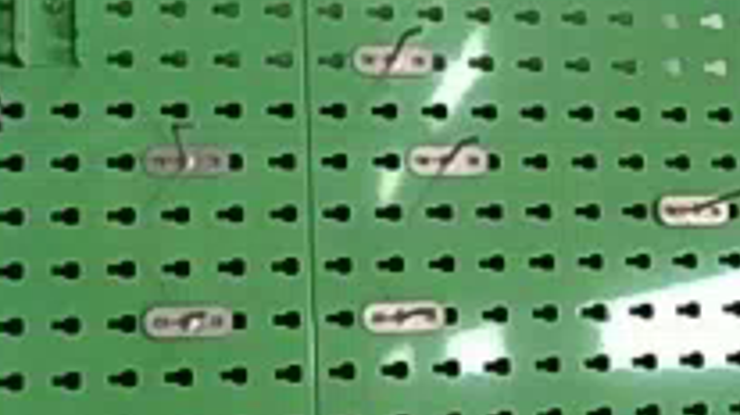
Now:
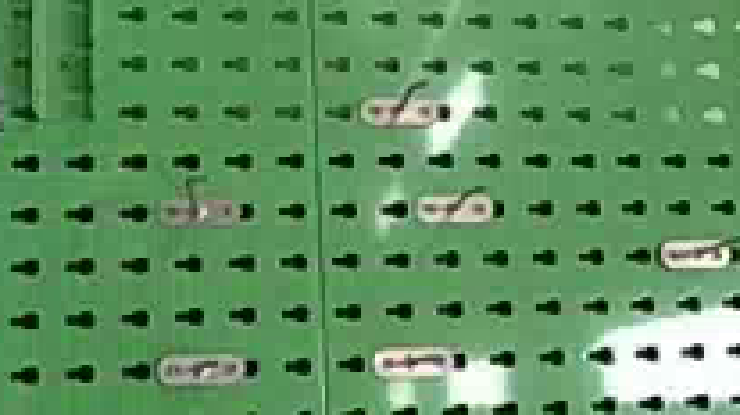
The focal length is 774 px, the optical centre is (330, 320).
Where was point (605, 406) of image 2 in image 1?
[598, 363]
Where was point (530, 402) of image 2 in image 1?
[522, 358]
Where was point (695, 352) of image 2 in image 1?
[690, 309]
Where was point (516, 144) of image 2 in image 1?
[512, 96]
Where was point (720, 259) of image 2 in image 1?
[718, 215]
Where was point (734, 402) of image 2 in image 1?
[729, 360]
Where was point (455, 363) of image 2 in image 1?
[447, 317]
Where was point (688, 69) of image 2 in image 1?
[691, 20]
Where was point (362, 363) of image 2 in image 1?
[352, 317]
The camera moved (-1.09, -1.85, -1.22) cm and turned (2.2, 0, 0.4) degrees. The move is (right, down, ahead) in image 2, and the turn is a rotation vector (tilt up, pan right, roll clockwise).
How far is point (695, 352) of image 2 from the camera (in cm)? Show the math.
Same point in image 1: (690, 309)
Lens distortion: small
With the camera's turn undone = (690, 309) rotated by (-2.2, 0, -0.4) degrees = (690, 336)
Shift in y = 336 - 352 = -16 px
Pixels from centre = 336 - 320 = 16 px
Depth = (focal length * move down - pixels from centre * move ahead) / shift = (774 * (-1.85) - 16 * (-1.22)) / (-16) = (-1431.9 - (-19.52)) / (-16) = -1412.38 / (-16) = 88.3 cm
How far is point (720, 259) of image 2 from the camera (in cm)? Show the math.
Same point in image 1: (718, 215)
Lens distortion: small
With the camera's turn undone = (718, 215) rotated by (-2.2, 0, -0.4) degrees = (716, 242)
Shift in y = 242 - 259 = -17 px
Pixels from centre = 242 - 320 = -78 px
Depth = (focal length * move down - pixels from centre * move ahead) / shift = (774 * (-1.85) - (-78) * (-1.22)) / (-17) = (-1431.9 - 95.16) / (-17) = -1527.06 / (-17) = 89.8 cm
